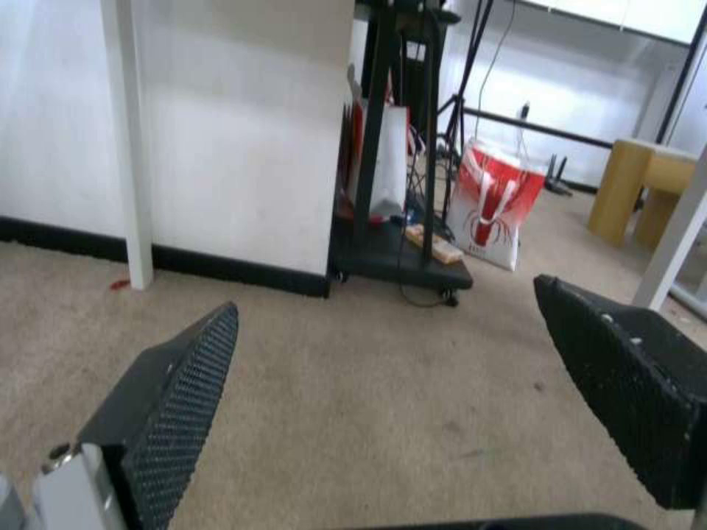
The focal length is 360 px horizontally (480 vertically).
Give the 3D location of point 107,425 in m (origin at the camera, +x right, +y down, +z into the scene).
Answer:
(-0.046, 0.021, 0.067)

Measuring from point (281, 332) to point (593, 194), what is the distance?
311.8 cm

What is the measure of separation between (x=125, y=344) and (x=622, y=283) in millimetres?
1741

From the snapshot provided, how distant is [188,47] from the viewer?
73.1 centimetres

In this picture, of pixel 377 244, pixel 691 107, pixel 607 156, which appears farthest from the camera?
pixel 607 156

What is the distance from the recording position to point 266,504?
499mm

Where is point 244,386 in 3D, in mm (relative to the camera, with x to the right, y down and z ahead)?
(-199, 155, 656)

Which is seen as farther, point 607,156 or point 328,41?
point 607,156

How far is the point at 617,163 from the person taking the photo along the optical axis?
1871mm

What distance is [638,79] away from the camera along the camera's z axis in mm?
2704

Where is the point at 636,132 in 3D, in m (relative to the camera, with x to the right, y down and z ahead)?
(2.267, -0.848, 2.819)

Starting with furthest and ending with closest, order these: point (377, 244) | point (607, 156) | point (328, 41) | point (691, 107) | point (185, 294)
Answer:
1. point (607, 156)
2. point (691, 107)
3. point (377, 244)
4. point (185, 294)
5. point (328, 41)

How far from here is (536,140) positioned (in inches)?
110.40

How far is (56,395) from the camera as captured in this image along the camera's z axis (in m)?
0.568

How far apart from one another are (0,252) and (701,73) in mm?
3714

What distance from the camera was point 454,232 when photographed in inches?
53.42

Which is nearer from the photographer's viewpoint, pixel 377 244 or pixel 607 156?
pixel 377 244

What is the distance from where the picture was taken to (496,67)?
2.679 meters

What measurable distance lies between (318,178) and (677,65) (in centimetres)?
317.0

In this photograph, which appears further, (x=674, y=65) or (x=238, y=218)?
(x=674, y=65)

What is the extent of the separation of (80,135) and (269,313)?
509 mm

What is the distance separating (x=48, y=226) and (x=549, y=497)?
1.142m

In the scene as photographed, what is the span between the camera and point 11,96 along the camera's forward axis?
0.747 metres
